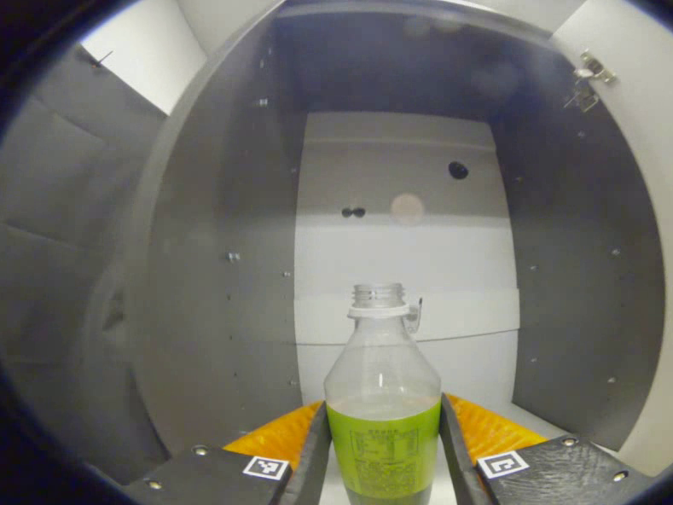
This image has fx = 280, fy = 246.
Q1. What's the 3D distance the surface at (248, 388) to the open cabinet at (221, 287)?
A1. 10 cm

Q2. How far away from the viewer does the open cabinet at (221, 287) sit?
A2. 18 cm

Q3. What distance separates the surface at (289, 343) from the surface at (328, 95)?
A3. 45 cm

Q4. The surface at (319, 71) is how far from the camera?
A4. 32 cm

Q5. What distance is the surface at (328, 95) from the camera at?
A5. 40 cm

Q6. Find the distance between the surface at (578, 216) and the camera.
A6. 23 cm

